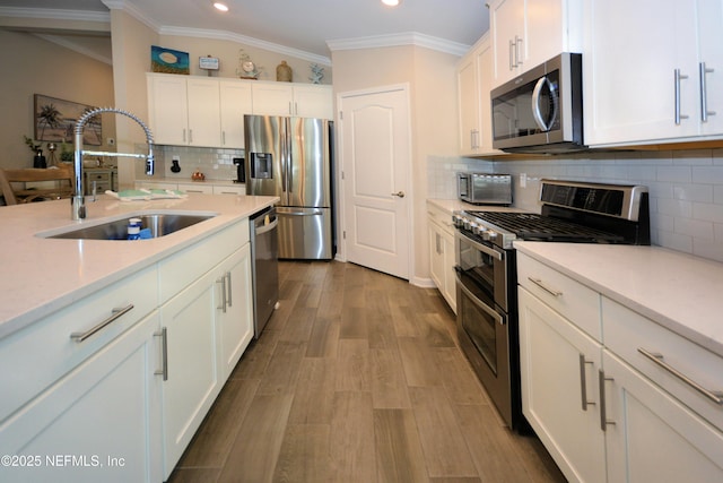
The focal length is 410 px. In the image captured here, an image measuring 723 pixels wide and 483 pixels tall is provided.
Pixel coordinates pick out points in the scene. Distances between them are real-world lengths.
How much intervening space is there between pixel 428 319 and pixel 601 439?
2.02m

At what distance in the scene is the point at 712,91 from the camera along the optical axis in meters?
1.02

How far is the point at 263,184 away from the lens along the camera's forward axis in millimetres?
5027

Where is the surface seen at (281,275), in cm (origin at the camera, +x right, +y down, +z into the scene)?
(-87, 37, 446)

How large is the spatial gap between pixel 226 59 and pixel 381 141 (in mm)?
2676

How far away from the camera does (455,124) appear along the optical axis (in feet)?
13.2

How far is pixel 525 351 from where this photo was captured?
164cm

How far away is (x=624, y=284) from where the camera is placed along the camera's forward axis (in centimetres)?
108

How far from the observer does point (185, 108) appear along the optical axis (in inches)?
202

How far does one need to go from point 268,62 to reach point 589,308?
5.50 meters

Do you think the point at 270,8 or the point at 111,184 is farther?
the point at 111,184

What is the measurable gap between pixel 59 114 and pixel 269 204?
510cm

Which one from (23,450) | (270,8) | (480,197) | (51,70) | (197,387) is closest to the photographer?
(23,450)

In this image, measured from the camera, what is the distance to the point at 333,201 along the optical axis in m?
5.12

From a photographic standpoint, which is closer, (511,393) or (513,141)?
(511,393)

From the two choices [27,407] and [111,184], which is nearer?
[27,407]

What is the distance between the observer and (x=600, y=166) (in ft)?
6.66

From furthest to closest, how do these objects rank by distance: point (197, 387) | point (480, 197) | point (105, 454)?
point (480, 197) → point (197, 387) → point (105, 454)

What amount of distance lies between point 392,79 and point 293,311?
257 centimetres

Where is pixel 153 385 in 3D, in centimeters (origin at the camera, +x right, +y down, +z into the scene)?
(-63, 43, 123)

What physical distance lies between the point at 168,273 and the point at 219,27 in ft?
16.1

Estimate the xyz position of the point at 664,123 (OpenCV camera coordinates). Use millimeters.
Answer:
(885, -343, 1186)

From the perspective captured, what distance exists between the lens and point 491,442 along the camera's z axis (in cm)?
167
